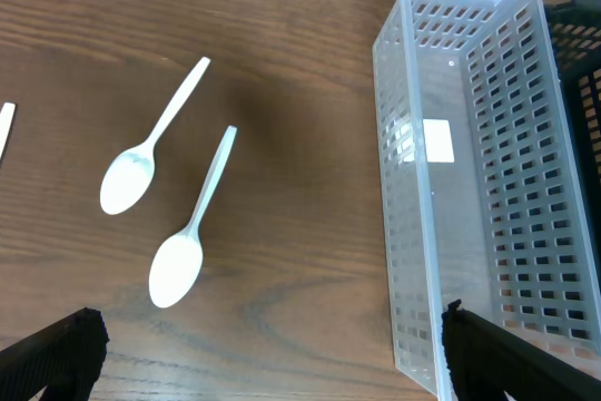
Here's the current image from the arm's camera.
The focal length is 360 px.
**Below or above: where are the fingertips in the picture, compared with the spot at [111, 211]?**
Below.

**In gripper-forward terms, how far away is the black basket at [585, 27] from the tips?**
31.2 centimeters.

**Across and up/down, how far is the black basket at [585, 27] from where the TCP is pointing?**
30.2 centimeters to the right, 7.1 centimeters up.

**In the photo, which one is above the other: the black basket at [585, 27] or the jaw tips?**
The black basket at [585, 27].

